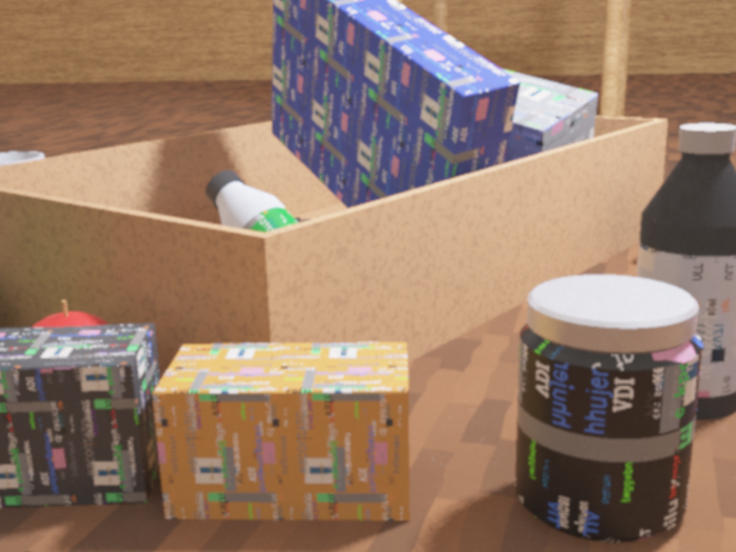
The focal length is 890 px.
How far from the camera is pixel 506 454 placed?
0.503 metres

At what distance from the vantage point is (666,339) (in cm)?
39.0

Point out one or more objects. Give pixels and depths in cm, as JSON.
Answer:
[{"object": "box", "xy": [378, 89], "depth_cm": 74.6}]

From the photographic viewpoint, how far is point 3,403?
1.434ft

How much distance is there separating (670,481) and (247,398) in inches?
7.76

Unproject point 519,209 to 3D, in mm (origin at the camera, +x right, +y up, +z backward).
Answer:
(122, 54, -732)

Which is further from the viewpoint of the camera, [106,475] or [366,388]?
[106,475]

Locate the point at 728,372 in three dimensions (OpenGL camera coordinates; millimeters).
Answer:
(211, -57, -535)

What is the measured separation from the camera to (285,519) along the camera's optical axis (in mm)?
439

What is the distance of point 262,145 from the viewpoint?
40.96 inches

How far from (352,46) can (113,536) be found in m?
0.477

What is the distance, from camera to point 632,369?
388 mm

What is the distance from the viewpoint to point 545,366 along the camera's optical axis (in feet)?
1.332

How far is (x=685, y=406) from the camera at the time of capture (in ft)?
1.324

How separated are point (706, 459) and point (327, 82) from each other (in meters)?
0.477

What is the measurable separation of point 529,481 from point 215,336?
0.718 ft
